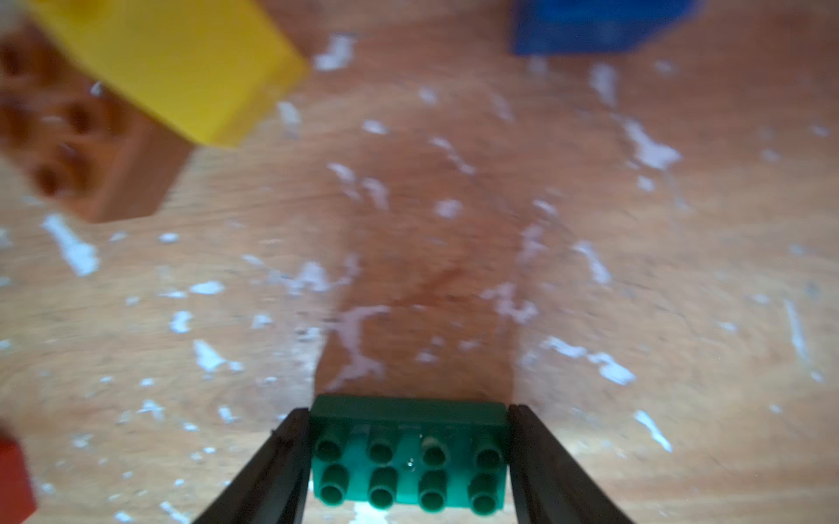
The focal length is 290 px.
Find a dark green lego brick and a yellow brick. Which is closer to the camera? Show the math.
Dark green lego brick: pixel (409, 453), depth ≈ 9.3 cm
Yellow brick: pixel (181, 67), depth ≈ 6.3 cm
Depths: 6.3 < 9.3
Closer to the camera: yellow brick
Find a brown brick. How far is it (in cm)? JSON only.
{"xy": [91, 150], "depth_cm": 6.9}
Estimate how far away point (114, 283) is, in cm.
9.8
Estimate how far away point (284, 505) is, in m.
0.078
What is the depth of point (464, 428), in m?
0.091
